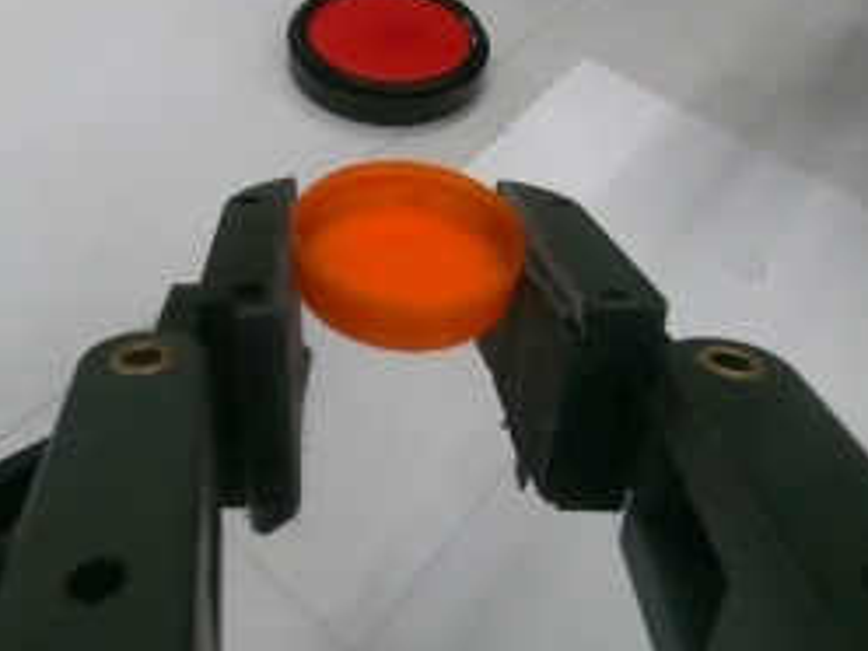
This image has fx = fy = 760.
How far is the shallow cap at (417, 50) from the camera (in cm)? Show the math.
Physical span ≈ 6.6 cm
Edge pixels: (292, 50), (488, 50)
Span in the image = 488 - 292 = 196 px
Depth = focal length * physical span / span in the image = 760 * 6.6 / 196 = 25.6 cm
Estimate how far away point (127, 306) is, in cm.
20.0
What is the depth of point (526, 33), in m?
0.29
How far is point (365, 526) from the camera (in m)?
0.17
